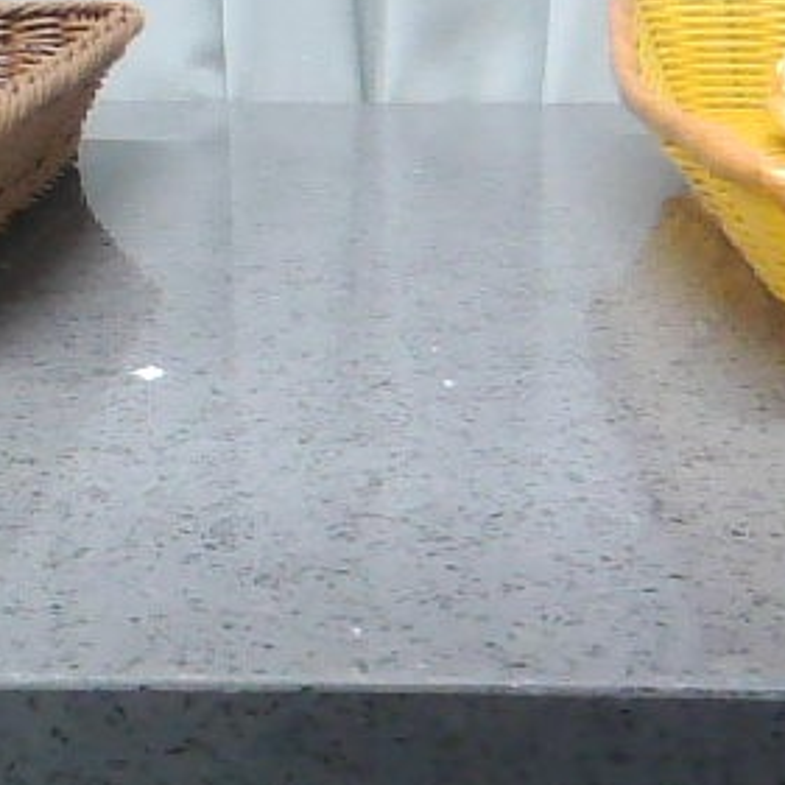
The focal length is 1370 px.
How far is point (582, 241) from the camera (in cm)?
85.8
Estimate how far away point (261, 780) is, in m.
0.258
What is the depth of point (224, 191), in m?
0.861
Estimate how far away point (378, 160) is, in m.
0.872
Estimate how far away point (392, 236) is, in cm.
89.8
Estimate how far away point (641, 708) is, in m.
0.250
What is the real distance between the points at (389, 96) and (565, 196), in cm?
12.6
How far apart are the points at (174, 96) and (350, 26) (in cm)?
11.5
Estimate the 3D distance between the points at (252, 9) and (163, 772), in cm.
65.0
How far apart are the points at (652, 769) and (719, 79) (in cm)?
49.6
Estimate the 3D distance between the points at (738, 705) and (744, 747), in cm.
0.9
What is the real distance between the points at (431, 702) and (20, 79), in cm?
51.3
